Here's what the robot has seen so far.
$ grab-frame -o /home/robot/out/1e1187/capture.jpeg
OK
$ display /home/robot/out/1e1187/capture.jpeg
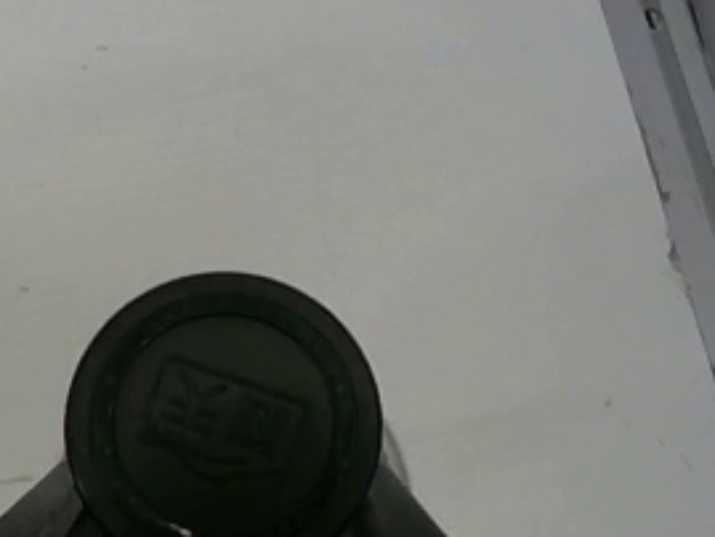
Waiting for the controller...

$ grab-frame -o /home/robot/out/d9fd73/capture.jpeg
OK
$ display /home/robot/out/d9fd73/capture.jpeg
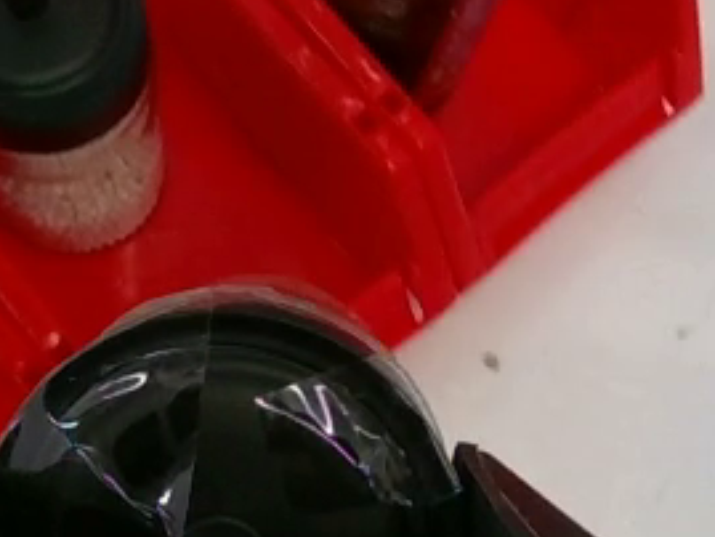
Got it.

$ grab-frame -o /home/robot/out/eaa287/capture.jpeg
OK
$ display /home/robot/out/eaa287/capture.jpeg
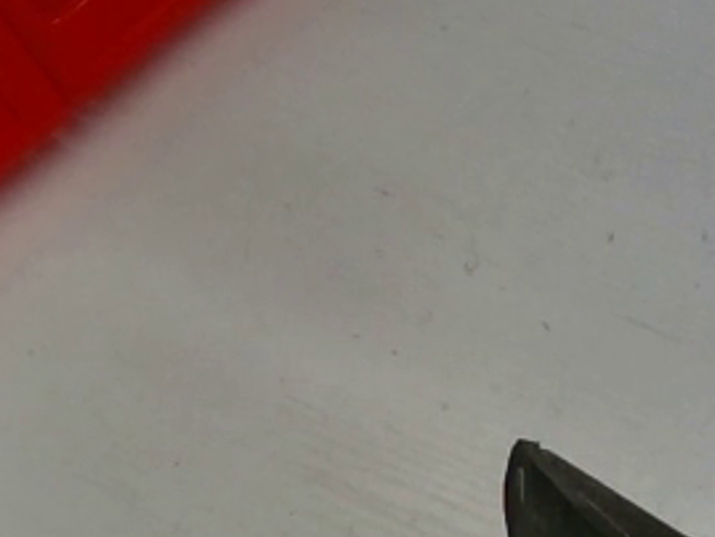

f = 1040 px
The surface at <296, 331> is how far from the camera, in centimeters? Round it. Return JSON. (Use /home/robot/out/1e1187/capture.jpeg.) {"estimate_cm": 12}
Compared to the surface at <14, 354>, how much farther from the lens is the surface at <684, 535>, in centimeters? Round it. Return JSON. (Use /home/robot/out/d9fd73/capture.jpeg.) {"estimate_cm": 10}
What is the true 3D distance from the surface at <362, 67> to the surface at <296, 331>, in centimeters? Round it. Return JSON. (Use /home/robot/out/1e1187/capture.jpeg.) {"estimate_cm": 30}
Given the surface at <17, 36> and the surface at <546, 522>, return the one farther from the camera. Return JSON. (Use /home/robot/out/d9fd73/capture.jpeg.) {"estimate": "surface at <17, 36>"}
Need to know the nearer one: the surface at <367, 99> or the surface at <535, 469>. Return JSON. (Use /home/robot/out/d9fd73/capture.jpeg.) {"estimate": "surface at <367, 99>"}
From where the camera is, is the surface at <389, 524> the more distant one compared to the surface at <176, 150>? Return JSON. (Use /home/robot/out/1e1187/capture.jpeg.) {"estimate": false}
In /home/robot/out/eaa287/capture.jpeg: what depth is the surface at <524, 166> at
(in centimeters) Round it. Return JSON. {"estimate_cm": 37}
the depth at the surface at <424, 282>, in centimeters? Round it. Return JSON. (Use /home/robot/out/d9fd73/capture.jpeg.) {"estimate_cm": 34}
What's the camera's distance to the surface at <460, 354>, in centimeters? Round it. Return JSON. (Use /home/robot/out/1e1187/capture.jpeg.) {"estimate_cm": 37}
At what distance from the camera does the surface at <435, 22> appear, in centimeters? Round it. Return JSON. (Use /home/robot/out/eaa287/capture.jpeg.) {"estimate_cm": 39}
